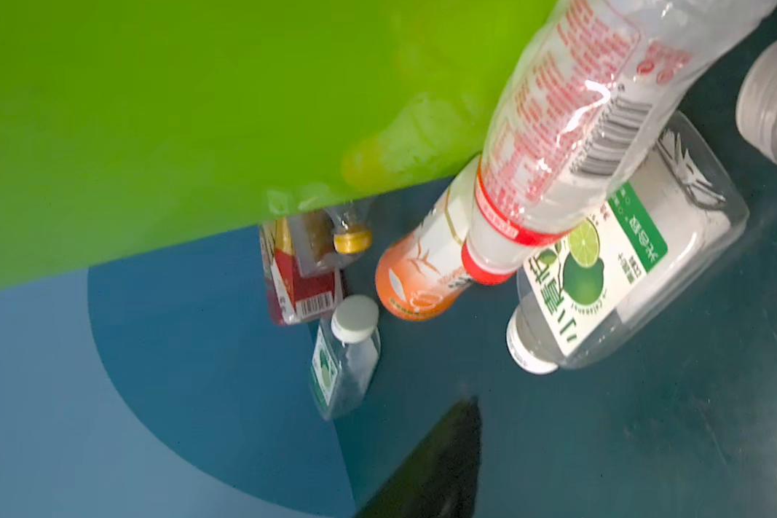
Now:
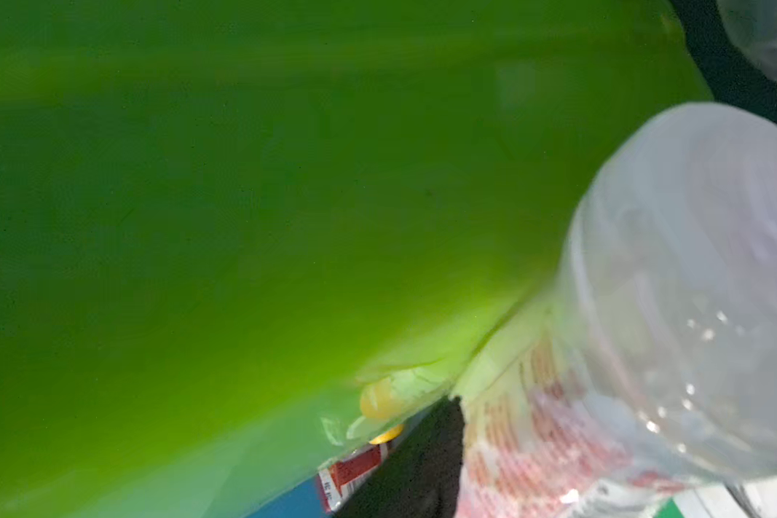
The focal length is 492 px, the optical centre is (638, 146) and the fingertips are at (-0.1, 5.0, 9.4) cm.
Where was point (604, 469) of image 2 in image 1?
[623, 61]
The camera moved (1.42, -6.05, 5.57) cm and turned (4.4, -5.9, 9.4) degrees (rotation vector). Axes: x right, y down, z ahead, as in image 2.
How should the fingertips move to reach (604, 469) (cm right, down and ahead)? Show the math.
In image 1: (623, 61)
Lens distortion: small
Corrected for the turn = (623, 61) rotated by (-4.4, 5.9, -9.4) degrees = (663, 99)
Parallax in y = 99 − 469 = -370 px
Pixels from centre = 99 − 146 = -47 px
Depth = (focal length × move down − pixels from centre × move ahead) ÷ parallax = (492 × (-6.05) − (-47) × 5.57) ÷ (-370) = (-2976.6 − (-261.79)) ÷ (-370) = -2714.81 ÷ (-370) = 7.3 cm
Right of the camera ≈ -0.5 cm
Down from the camera ≈ 4.5 cm
From the fingertips = (right, down, depth) − fingertips = (-0.5, 4.5, 7.3) − (-0.1, 5.0, 9.4) = (-0.4, -0.5, -2.1) cm
Is that point where the fingertips would close? maybe
